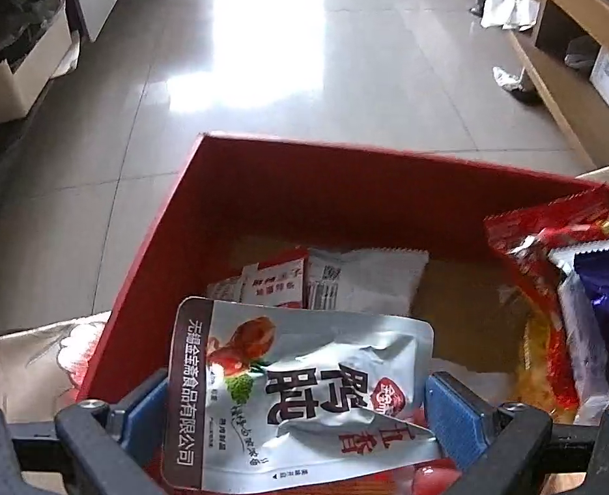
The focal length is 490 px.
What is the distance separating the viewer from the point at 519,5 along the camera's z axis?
0.77m

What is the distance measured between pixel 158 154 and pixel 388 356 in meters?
0.68

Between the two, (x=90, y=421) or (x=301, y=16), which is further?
(x=301, y=16)

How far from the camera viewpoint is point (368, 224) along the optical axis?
0.26 meters

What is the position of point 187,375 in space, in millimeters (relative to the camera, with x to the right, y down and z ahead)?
(-33, 36, 131)

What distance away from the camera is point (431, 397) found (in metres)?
0.13

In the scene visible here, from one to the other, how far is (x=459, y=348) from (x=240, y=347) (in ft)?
0.45

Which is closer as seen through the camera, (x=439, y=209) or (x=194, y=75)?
(x=439, y=209)

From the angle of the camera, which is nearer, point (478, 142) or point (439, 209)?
point (439, 209)

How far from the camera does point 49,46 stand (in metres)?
0.67

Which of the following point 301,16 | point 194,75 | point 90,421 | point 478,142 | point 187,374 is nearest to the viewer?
point 90,421

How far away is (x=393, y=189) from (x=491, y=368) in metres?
0.10

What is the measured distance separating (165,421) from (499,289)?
197 mm

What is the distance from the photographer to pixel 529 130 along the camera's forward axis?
0.77 meters

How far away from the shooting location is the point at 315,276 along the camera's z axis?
23.4 centimetres

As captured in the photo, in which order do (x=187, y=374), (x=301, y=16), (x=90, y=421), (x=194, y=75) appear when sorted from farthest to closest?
(x=301, y=16) → (x=194, y=75) → (x=187, y=374) → (x=90, y=421)

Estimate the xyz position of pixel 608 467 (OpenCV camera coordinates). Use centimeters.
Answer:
(5.3, 3.8, 6.6)

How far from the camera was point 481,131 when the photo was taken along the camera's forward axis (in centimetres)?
77.0

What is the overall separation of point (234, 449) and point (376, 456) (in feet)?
0.13

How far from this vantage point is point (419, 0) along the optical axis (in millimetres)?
1143

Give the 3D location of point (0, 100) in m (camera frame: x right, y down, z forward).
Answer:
(-0.442, -0.218, 0.582)

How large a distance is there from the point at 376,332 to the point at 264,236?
0.463 ft

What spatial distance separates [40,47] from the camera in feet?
2.10
